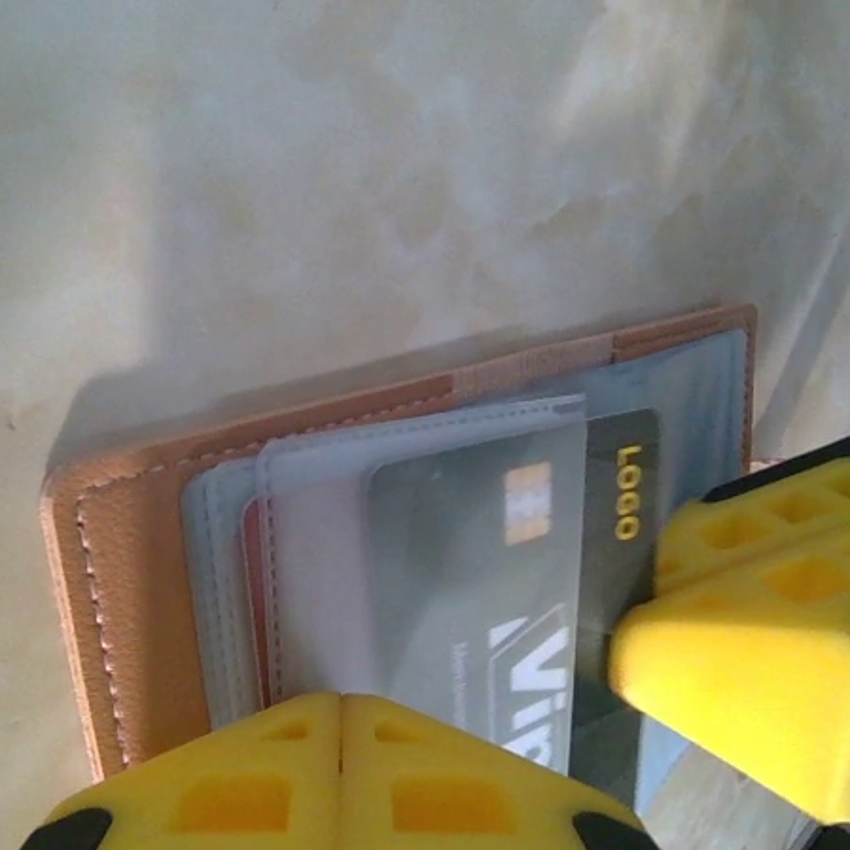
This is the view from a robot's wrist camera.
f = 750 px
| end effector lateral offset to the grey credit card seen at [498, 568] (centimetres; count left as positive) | -2.2 |
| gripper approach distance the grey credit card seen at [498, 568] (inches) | 0.8 |
